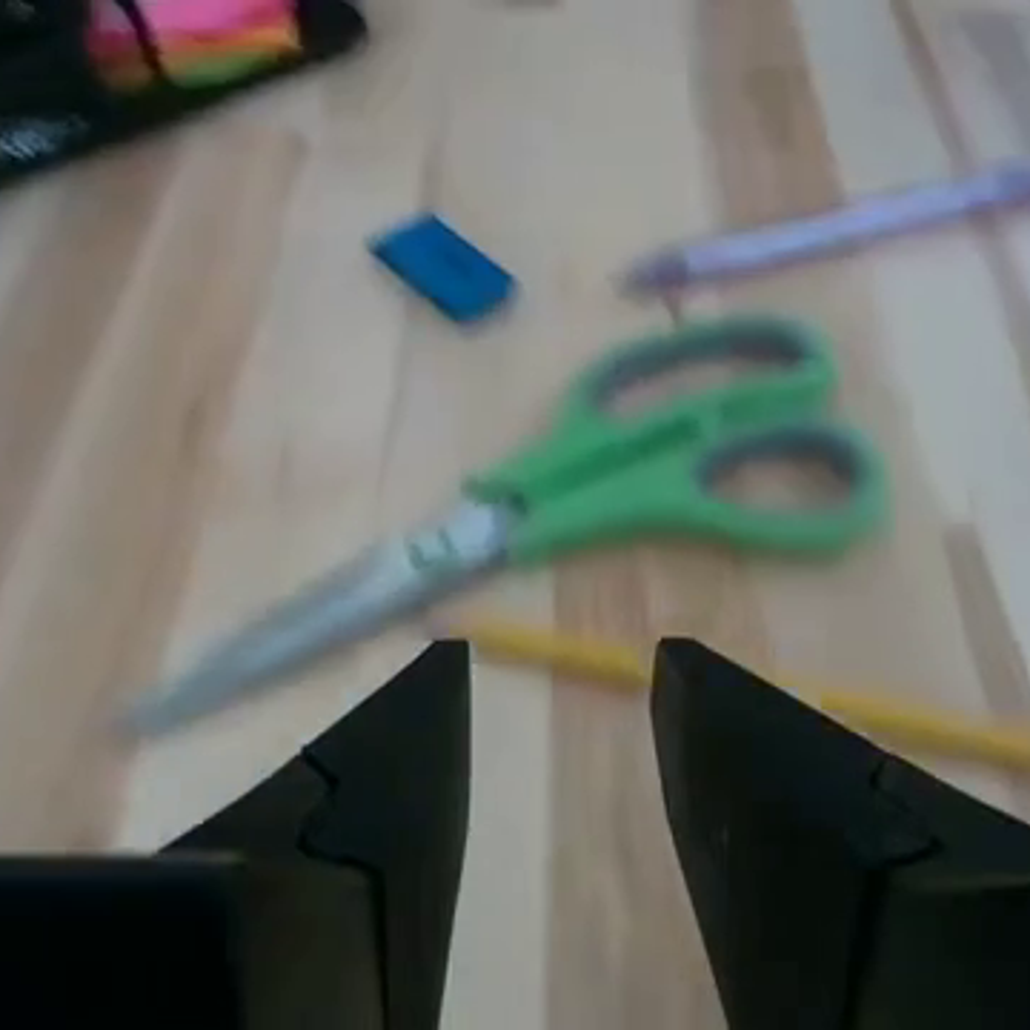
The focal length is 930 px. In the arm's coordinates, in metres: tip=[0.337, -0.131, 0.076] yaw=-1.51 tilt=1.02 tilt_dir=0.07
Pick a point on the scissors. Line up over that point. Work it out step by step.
Scissors: at (613, 482)
Spot straight below the gripper: (548, 898)
Gap right in the picture ≈ 0.020 m
Gap up in the picture ≈ 0.093 m
Picture right, in the arm's axes = (cos(yaw), sin(yaw)) = (cos(-1.51), sin(-1.51)) = (0.061, -0.998)
Picture up, in the arm's axes = (-sin(yaw), cos(yaw)) = (0.998, 0.061)
Move = gap right × picture right + gap up × picture up = 0.020 × (0.061, -0.998) + 0.093 × (0.998, 0.061) = (0.094, -0.014) m
Goal = tip + move = (0.337, -0.131) + (0.094, -0.014) = (0.431, -0.145) m
Length of the move = √(0.094² + (-0.014)²) = 0.095 m
Already lined up (within 0.02 m)? 0.095 ≥ 0.02, so no
